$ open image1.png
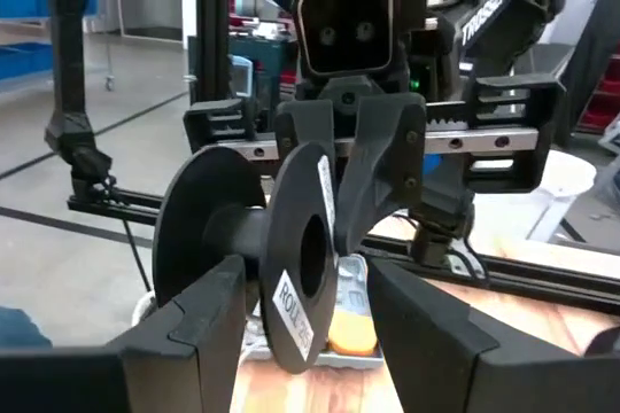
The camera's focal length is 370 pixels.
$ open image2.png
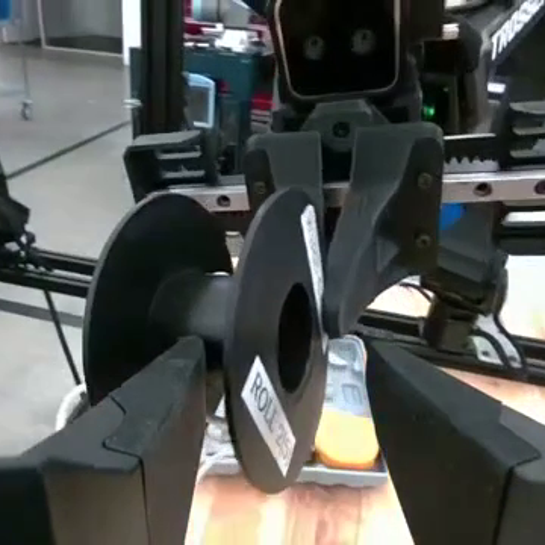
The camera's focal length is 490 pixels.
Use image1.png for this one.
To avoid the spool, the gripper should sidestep right.
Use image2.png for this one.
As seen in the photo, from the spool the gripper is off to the right.
